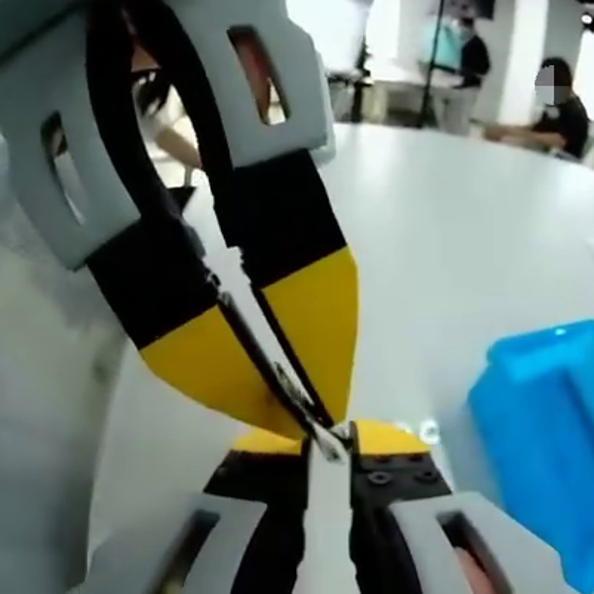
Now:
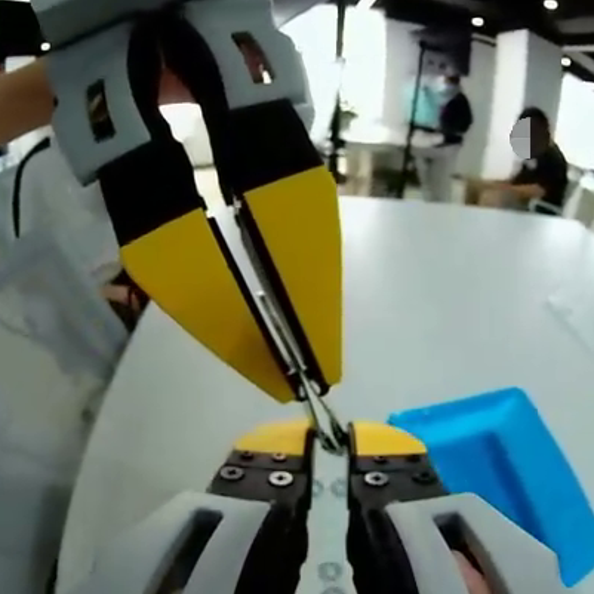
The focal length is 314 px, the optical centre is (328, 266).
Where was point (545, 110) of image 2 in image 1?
[568, 61]
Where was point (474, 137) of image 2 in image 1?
[492, 82]
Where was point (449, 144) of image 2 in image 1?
[468, 86]
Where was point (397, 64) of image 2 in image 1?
[415, 5]
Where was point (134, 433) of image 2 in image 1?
[163, 385]
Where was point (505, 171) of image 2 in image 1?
[525, 117]
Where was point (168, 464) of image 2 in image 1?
[211, 422]
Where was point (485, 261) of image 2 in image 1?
[526, 197]
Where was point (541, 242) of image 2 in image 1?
[573, 186]
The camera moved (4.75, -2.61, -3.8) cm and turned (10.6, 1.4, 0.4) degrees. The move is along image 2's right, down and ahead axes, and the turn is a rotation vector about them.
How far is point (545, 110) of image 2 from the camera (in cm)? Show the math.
Match in image 1: (568, 61)
Lens distortion: too large to triangulate
Depth by eye ≈ 272.3 cm
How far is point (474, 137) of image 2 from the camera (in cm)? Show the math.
Match in image 1: (492, 82)
Lens distortion: too large to triangulate
Depth by eye ≈ 340.8 cm
